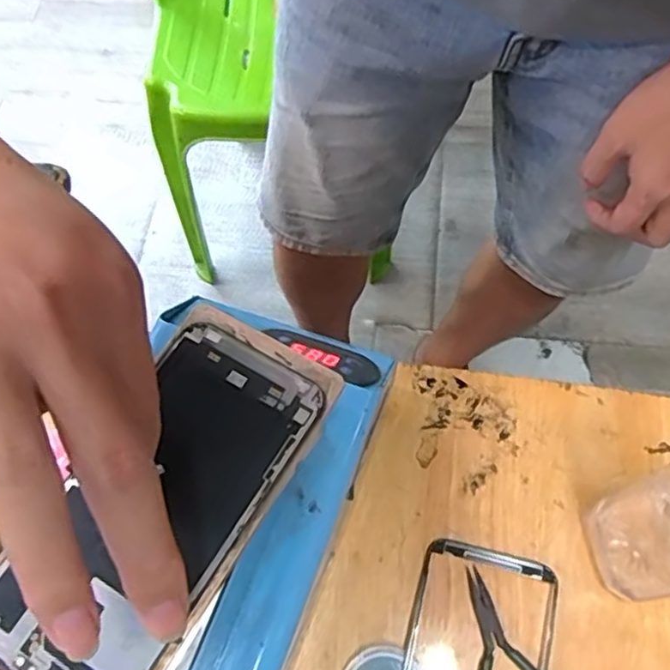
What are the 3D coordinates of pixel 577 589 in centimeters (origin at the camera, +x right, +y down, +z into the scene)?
(14.0, 14.7, 37.6)

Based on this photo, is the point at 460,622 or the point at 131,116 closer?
the point at 460,622

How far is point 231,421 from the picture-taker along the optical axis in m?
0.282

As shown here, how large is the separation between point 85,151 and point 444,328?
3.044 ft

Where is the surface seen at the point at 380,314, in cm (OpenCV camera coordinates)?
(8.7, -3.9, 127.0)

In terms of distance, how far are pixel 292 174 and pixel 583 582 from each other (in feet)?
1.498

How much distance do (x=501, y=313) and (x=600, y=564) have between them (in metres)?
0.546

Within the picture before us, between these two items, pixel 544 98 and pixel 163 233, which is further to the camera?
pixel 163 233

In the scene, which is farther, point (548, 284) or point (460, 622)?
point (548, 284)

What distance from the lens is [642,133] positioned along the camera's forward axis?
0.478 meters

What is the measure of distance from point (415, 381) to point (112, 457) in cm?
27.3

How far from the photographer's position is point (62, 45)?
1596 mm

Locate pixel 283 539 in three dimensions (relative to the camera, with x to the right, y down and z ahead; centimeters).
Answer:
(-2.4, 9.7, 31.2)

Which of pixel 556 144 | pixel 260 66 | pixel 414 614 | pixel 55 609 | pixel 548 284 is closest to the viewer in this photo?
pixel 55 609

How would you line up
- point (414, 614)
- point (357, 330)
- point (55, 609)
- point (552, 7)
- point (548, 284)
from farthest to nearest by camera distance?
1. point (357, 330)
2. point (548, 284)
3. point (552, 7)
4. point (414, 614)
5. point (55, 609)

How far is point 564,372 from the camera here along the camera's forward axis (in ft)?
3.990

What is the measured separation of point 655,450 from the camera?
41.1 cm

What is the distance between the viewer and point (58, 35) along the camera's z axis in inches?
63.17

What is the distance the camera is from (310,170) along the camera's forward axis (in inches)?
25.48

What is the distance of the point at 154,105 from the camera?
1.012 meters

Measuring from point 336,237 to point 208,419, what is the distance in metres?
0.469

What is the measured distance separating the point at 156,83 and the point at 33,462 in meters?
0.930

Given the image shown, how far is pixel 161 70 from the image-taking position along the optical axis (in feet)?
3.251
